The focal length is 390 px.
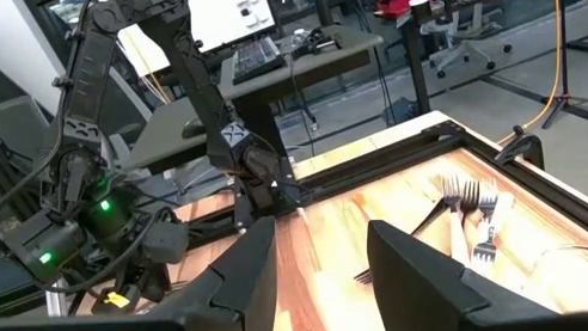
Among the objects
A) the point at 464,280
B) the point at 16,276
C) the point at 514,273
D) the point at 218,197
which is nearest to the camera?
the point at 464,280

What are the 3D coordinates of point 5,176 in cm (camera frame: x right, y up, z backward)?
(-44.3, -1.7, -58.9)

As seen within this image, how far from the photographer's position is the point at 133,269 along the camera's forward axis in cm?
51.2

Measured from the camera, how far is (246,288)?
0.214 ft

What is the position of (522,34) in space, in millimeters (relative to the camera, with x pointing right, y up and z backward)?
(2156, 1238, -3611)

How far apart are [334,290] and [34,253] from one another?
1.152 ft

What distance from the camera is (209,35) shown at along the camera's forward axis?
3.063 metres

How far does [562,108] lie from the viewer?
7.636 ft

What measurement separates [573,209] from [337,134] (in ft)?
8.510

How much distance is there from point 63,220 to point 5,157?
23.7 centimetres

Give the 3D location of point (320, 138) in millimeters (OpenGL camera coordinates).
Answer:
(214, 218, -3075)

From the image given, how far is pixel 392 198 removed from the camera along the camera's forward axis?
2.053 feet

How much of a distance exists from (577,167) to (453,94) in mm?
1353

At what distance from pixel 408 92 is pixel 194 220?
9.280ft

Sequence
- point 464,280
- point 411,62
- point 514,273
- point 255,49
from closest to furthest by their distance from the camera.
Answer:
point 464,280 < point 514,273 < point 255,49 < point 411,62

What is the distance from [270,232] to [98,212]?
450mm

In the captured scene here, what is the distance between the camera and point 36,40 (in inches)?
119.45

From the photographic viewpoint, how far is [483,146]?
644mm

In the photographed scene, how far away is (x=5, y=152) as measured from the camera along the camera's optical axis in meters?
0.591

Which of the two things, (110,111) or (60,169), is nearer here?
(60,169)

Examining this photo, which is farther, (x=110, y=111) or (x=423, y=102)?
(x=423, y=102)

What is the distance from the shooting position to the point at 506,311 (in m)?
0.059
